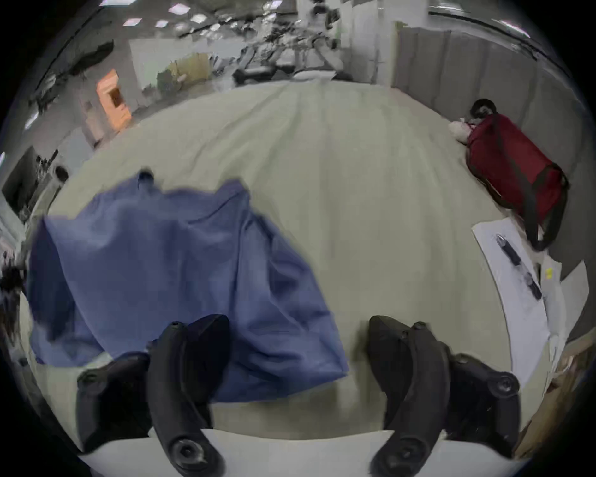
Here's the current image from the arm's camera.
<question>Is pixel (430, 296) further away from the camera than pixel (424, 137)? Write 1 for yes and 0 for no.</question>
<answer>0</answer>
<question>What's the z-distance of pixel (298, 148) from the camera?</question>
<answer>Pixel (298, 148) sits about 195 millimeters away.</answer>
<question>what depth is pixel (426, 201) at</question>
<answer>Looks like 148 millimeters.</answer>
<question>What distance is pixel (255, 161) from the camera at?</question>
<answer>That's 187 millimeters.</answer>
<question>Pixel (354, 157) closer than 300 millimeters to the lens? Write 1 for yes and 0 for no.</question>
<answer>1</answer>
